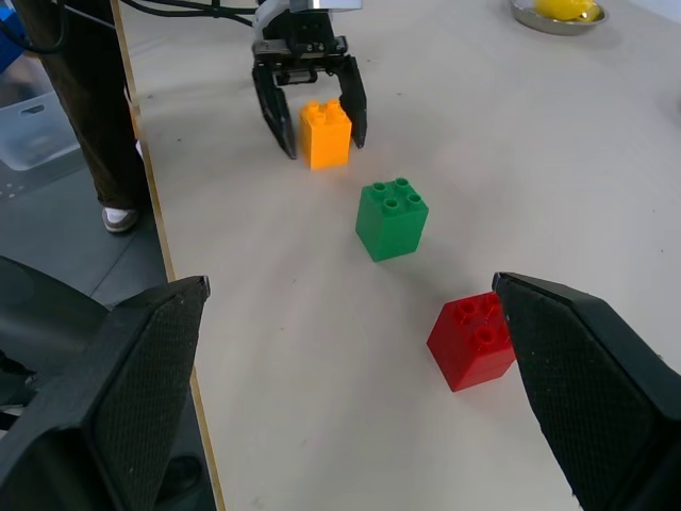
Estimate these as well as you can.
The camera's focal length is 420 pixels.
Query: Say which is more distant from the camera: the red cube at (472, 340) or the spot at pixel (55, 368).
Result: spot at pixel (55, 368)
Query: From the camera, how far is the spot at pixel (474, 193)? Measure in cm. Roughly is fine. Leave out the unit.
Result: 32
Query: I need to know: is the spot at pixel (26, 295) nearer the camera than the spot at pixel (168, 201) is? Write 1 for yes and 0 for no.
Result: 0
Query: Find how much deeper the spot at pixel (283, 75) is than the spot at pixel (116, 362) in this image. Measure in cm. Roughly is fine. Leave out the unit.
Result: 27
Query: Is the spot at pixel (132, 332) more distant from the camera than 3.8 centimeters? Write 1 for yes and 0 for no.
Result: 1
